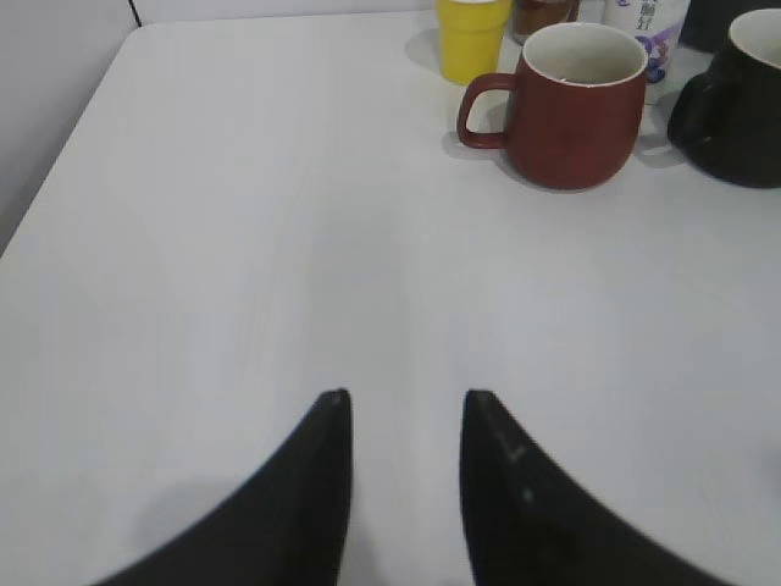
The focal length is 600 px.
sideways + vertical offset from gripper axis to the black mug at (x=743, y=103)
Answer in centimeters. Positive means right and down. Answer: 21.5, -3.9
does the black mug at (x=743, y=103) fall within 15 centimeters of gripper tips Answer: No.
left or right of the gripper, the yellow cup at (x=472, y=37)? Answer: right
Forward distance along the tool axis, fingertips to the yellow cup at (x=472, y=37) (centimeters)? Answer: 40.8
